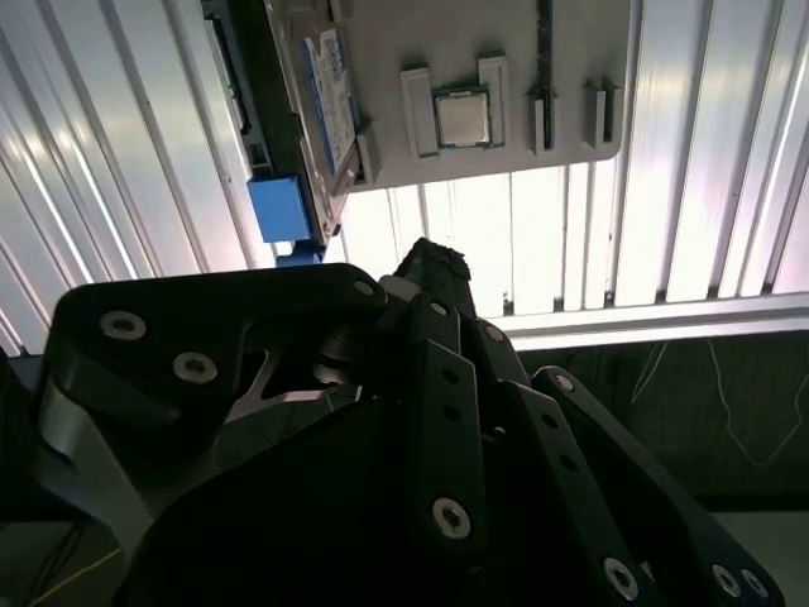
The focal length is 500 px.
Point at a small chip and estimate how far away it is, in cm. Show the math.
Location: (462, 113)
Edge pixels: (460, 93), (465, 146)
Span in the image = √((465 - 460)² + (146 - 93)²) = 53 px
Real span ≈ 3.2 cm
Distance from the camera = focal length · real span / span in the image = 500 · 3.2 / 53 = 30.2 cm
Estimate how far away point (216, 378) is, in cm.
7.4
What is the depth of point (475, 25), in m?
0.295
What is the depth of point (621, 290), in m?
0.394
